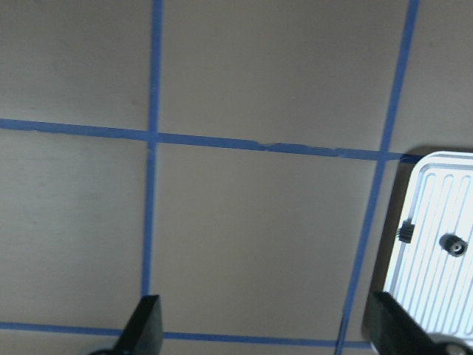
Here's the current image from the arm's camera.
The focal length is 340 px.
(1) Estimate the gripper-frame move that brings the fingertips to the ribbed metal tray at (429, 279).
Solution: right 21.2 centimeters; down 8.8 centimeters; forward 23.4 centimeters
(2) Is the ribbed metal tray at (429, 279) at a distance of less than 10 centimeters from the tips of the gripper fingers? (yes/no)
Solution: no
